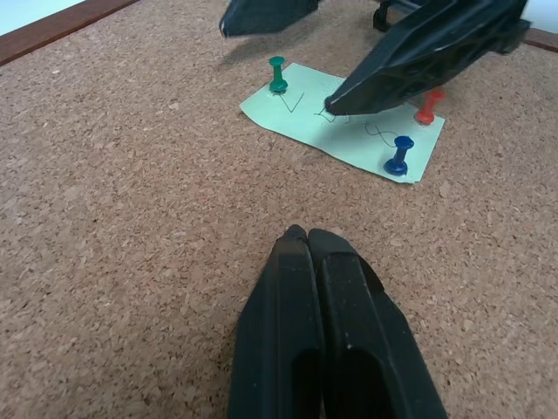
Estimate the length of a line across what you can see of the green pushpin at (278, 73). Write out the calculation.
Physical size: about 1.5 cm
Opposite edges: (278, 56), (278, 92)
Size in pixels = 92 - 56 = 36 px
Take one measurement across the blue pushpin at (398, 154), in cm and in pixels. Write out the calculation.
Physical size: about 1.4 cm
Opposite edges: (393, 175), (403, 136)
Size in pixels = sqrt((403 - 393)^2 + (175 - 136)^2) = 40 px
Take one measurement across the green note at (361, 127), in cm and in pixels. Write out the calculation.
Physical size: about 7.7 cm
Opposite edges: (262, 88), (430, 154)
Size in pixels = sqrt((430 - 262)^2 + (154 - 88)^2) = 180 px
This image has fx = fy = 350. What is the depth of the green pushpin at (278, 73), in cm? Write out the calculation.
Depth = focal length * physical size / size in pixels = 350 * 1.5 / 36 = 14.6 cm
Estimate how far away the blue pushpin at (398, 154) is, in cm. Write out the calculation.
Depth = focal length * physical size / size in pixels = 350 * 1.4 / 40 = 12.2 cm
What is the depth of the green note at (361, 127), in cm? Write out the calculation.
Depth = focal length * physical size / size in pixels = 350 * 7.7 / 180 = 15.0 cm
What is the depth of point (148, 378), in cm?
8.3
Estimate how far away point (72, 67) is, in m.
0.15
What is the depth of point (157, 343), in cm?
8.8
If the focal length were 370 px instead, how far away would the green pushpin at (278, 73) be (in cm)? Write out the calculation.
Depth = focal length * physical size / size in pixels = 370 * 1.5 / 36 = 15.4 cm
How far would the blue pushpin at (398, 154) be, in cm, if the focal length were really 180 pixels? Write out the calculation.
Depth = focal length * physical size / size in pixels = 180 * 1.4 / 40 = 6.3 cm
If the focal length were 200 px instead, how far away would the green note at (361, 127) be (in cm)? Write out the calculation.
Depth = focal length * physical size / size in pixels = 200 * 7.7 / 180 = 8.6 cm
